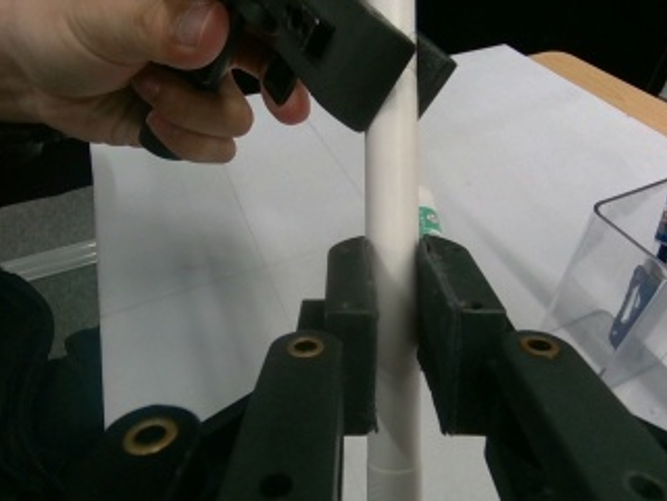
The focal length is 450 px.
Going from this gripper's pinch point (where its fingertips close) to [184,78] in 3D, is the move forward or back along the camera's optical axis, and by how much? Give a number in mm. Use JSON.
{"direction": "forward", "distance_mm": 81}

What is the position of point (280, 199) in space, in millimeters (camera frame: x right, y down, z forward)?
(-42, -41, 365)

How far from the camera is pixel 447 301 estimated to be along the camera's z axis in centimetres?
7.3

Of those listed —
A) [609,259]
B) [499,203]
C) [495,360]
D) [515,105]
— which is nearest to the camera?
[495,360]

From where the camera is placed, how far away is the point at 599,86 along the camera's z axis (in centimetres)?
52.8

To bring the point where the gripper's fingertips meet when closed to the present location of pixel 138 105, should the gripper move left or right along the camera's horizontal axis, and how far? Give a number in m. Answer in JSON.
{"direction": "left", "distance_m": 0.103}

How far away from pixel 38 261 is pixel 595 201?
52.91 inches

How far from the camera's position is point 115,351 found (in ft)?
0.894

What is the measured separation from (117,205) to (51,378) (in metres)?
0.135

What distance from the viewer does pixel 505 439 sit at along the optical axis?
2.65 inches

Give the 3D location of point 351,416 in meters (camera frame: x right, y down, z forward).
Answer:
(0.003, 0.027, 0.074)

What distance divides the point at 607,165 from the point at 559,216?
91mm

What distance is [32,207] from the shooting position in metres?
1.406

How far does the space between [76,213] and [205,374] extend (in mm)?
1325

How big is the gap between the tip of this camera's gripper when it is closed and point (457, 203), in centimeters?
26.0

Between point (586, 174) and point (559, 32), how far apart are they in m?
1.147

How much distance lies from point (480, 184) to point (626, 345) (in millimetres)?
199

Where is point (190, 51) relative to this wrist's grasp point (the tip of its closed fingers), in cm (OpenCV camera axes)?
(-6.1, -7.2, 3.9)

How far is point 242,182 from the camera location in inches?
15.07

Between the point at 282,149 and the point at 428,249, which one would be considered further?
the point at 282,149

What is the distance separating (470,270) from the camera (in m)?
0.082

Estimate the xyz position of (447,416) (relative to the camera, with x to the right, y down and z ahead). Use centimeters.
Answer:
(1.9, 2.8, 7.5)

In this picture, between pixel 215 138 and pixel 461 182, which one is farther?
pixel 461 182

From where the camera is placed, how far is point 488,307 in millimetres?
70

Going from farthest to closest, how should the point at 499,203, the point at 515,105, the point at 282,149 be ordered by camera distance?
the point at 515,105, the point at 282,149, the point at 499,203

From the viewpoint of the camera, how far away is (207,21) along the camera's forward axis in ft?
0.475

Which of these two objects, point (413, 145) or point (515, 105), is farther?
point (515, 105)
